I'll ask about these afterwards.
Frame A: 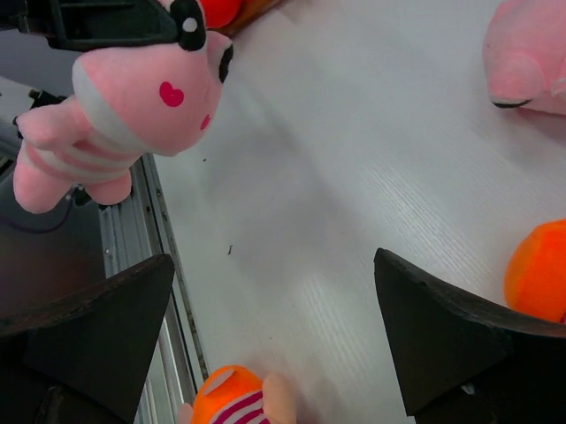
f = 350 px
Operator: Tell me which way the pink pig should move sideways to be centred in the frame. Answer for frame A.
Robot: right
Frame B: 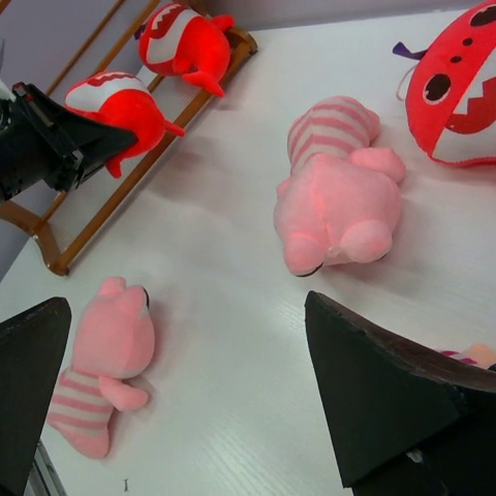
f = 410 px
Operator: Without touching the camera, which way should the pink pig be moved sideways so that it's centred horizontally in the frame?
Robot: right
